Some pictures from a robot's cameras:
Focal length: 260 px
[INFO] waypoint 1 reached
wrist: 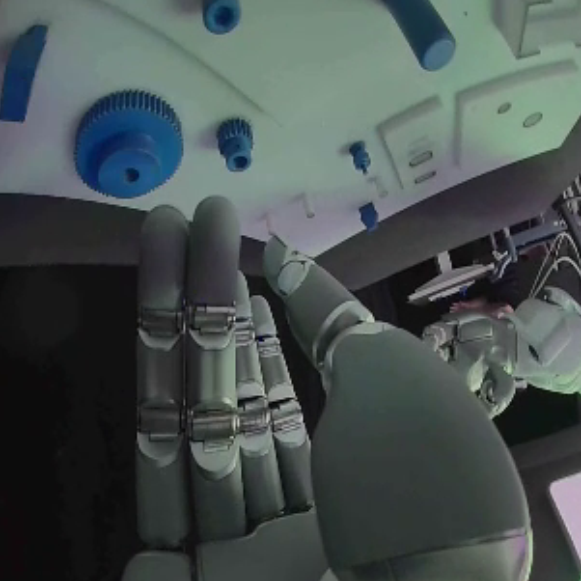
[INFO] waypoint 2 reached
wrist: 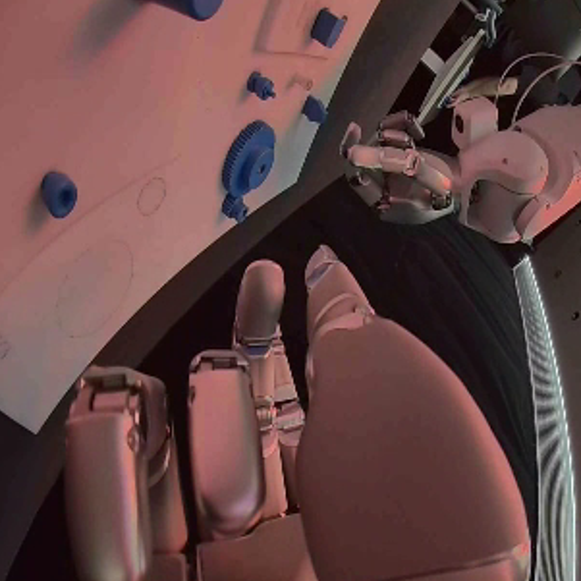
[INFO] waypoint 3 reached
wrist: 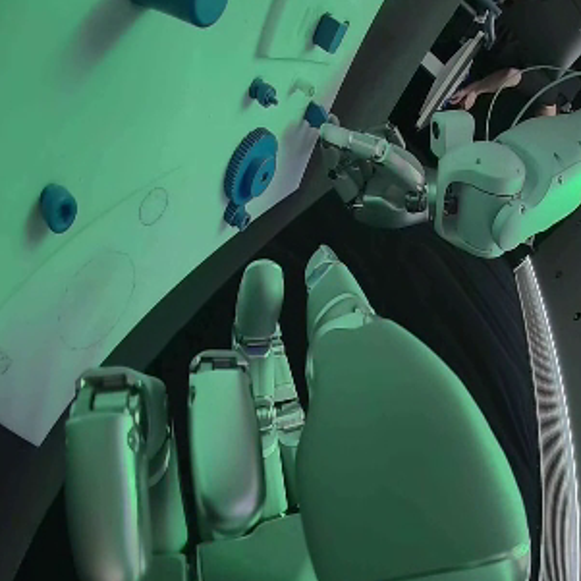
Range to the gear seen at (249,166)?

~0.221 metres

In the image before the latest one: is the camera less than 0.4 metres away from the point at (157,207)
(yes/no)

yes

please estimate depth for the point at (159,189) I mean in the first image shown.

~0.175 metres

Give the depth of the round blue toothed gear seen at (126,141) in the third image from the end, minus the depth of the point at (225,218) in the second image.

-0.164 metres

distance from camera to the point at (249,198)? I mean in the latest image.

~0.244 metres

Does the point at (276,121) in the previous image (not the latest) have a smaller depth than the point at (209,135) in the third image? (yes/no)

no

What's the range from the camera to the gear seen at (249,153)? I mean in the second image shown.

~0.221 metres

